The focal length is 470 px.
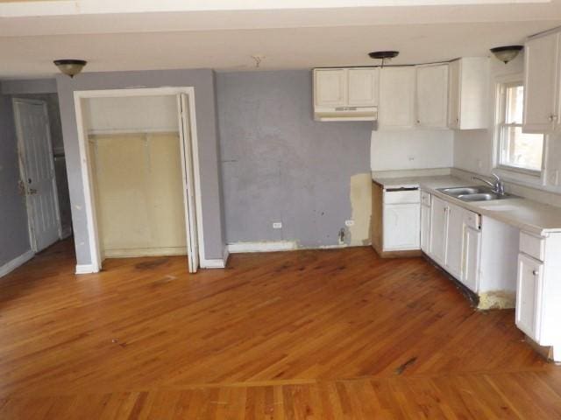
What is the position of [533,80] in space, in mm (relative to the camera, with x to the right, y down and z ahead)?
(1948, -996, 3623)

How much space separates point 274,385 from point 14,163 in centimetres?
471

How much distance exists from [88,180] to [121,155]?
726mm

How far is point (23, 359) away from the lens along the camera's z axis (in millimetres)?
3496

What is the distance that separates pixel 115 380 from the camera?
125 inches

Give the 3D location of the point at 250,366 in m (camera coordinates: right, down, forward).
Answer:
(-0.21, 1.09, 3.29)

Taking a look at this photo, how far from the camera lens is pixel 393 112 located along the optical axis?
5.55 metres

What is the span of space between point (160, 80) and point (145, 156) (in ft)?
3.76

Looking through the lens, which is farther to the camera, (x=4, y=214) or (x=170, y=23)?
(x=4, y=214)

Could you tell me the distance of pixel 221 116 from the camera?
5.78 m

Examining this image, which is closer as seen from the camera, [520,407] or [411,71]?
[520,407]

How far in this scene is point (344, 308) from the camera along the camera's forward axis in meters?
4.23

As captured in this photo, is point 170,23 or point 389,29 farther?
point 389,29

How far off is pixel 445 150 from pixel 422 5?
3806mm

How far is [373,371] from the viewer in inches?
124

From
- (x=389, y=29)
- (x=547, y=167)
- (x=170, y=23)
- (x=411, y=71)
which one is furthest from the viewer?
(x=411, y=71)

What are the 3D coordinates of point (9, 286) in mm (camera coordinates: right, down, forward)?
(-2963, 838, 5137)

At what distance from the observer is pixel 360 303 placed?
434cm

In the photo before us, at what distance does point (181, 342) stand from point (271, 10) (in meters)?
2.53

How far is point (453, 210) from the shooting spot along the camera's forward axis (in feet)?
14.8

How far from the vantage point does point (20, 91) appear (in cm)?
562

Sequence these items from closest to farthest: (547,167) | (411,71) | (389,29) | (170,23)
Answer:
(170,23), (389,29), (547,167), (411,71)

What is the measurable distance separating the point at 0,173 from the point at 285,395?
4.55 metres
